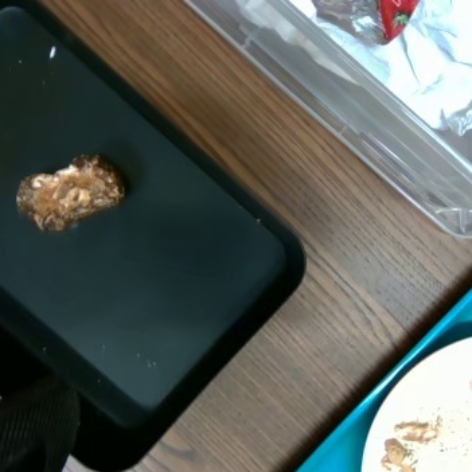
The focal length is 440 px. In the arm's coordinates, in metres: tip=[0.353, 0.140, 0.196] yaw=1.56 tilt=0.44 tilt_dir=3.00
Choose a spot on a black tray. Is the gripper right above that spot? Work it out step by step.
Black tray: pixel (120, 303)
Going straight down, the gripper lands at: (268, 286)
Offset right in the image ~ -0.100 m
Offset up in the image ~ -0.012 m
Image right, in the arm's axes = (cos(yaw), sin(yaw)) = (cos(1.56), sin(1.56)) = (0.011, 1.000)
Image up, in the arm's axes = (-sin(yaw), cos(yaw)) = (-1.000, 0.011)
Move = offset right * image right + offset up * image up = -0.100 * (0.011, 1.000) + (-0.012) * (-1.000, 0.011) = (0.011, -0.100) m
Target = tip + move = (0.353, 0.140) + (0.011, -0.100) = (0.364, 0.040) m
Distance to move = sqrt(0.011**2 + (-0.100)**2) = 0.101 m
Lined up (within 0.02 m)? 0.101 >= 0.02, so no
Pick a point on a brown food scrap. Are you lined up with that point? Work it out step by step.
Brown food scrap: pixel (63, 197)
Going straight down, the gripper lands at: (268, 286)
Offset right in the image ~ -0.129 m
Offset up in the image ~ 0.058 m
Image right, in the arm's axes = (cos(yaw), sin(yaw)) = (cos(1.56), sin(1.56)) = (0.011, 1.000)
Image up, in the arm's axes = (-sin(yaw), cos(yaw)) = (-1.000, 0.011)
Move = offset right * image right + offset up * image up = -0.129 * (0.011, 1.000) + 0.058 * (-1.000, 0.011) = (-0.059, -0.128) m
Target = tip + move = (0.353, 0.140) + (-0.059, -0.128) = (0.294, 0.012) m
Distance to move = sqrt((-0.059)**2 + (-0.128)**2) = 0.141 m
Lined up (within 0.02 m)? 0.141 >= 0.02, so no
